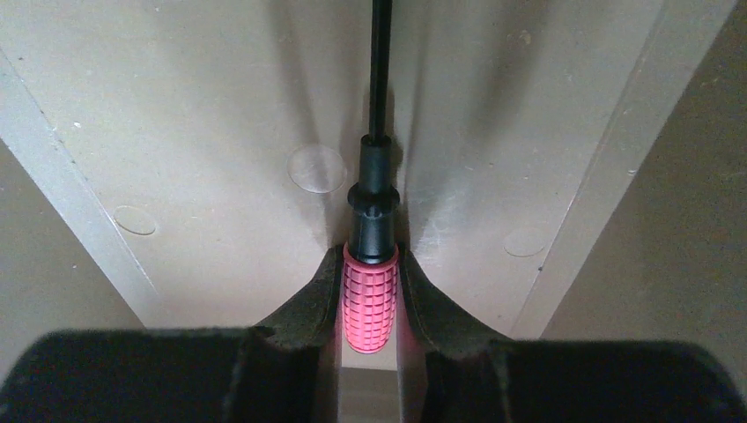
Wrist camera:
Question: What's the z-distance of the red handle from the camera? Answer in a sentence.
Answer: It's roughly 12.8 cm from the lens.

